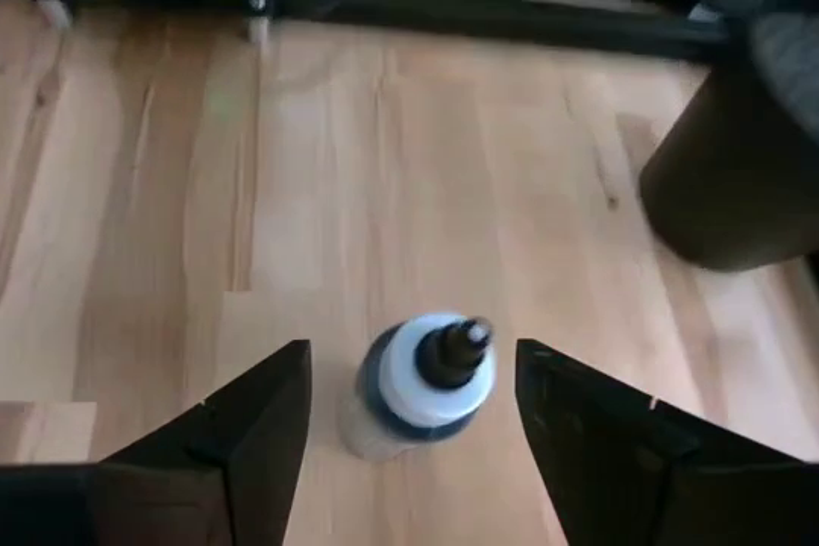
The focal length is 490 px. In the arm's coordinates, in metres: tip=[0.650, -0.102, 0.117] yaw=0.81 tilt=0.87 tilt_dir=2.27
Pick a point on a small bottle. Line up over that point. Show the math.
Small bottle: at (426, 373)
Where the gripper would land: (415, 366)
Error right in the picture ≈ 0.004 m
Error up in the picture ≈ -0.001 m
Picture right, in the arm's axes = (cos(yaw), sin(yaw)) = (cos(0.81), sin(0.81)) = (0.689, 0.724)
Picture up, in the arm's axes = (-sin(yaw), cos(yaw)) = (-0.724, 0.689)
Move = error right × picture right + error up × picture up = 0.004 × (0.689, 0.724) + (-0.001) × (-0.724, 0.689) = (0.003, 0.002) m
Target = tip + move = (0.650, -0.102) + (0.003, 0.002) = (0.653, -0.100) m
Length of the move = √(0.003² + 0.002²) = 0.004 m
Lined up before moving (within 0.02 m)? 0.004 < 0.02, so yes
